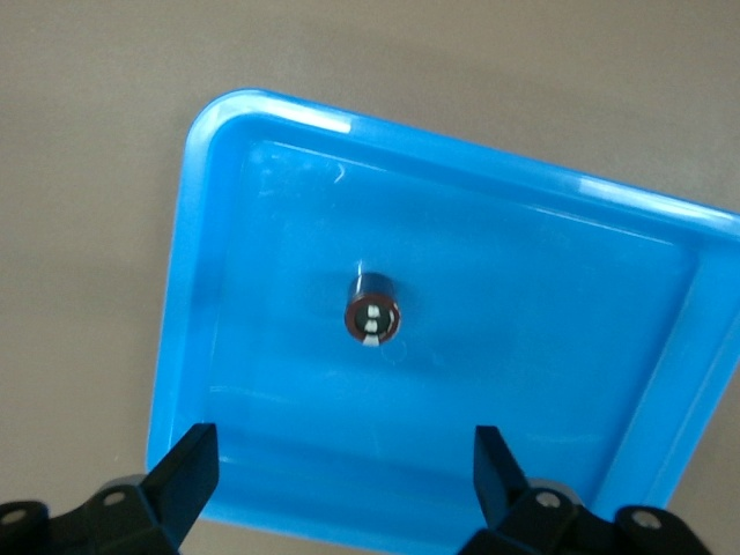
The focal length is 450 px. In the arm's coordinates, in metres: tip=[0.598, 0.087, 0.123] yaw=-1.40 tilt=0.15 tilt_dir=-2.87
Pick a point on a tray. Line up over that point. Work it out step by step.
Tray: at (231, 127)
Where the gripper would land: (354, 333)
Offset right in the picture ≈ -0.059 m
Offset up in the picture ≈ 0.125 m
Picture right, in the arm's axes = (cos(yaw), sin(yaw)) = (cos(-1.40), sin(-1.40)) = (0.170, -0.985)
Picture up, in the arm's axes = (-sin(yaw), cos(yaw)) = (0.985, 0.170)
Move = offset right × picture right + offset up × picture up = -0.059 × (0.170, -0.985) + 0.125 × (0.985, 0.170) = (0.113, 0.079) m
Goal = tip + move = (0.598, 0.087) + (0.113, 0.079) = (0.711, 0.166) m
Distance to move = √(0.113² + 0.079²) = 0.138 m
Lined up before moving (within 0.02 m)? 0.138 ≥ 0.02, so no
